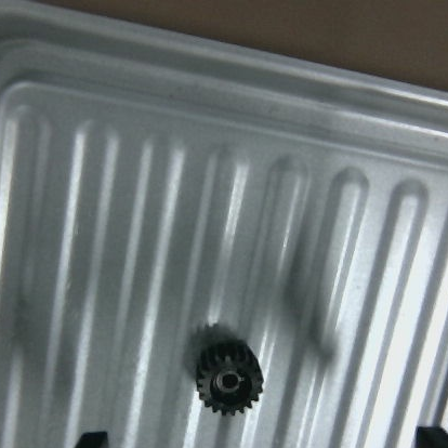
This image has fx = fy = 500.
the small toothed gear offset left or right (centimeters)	1.0 left
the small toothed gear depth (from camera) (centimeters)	16.2
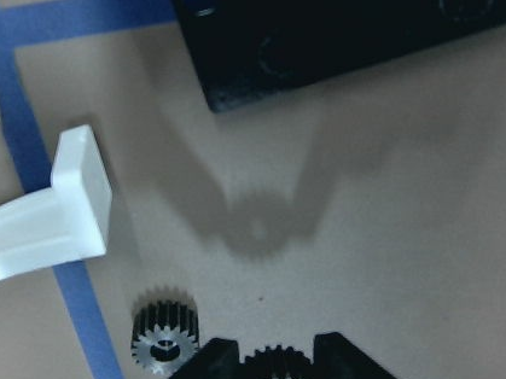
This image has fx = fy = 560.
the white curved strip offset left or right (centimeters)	5.8 left
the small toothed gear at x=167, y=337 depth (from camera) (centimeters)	17.3
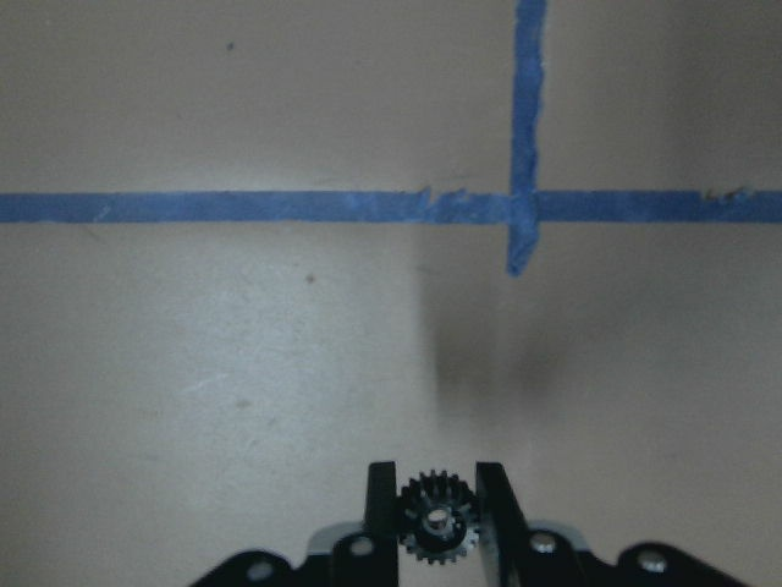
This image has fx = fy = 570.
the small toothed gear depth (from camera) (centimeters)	14.6
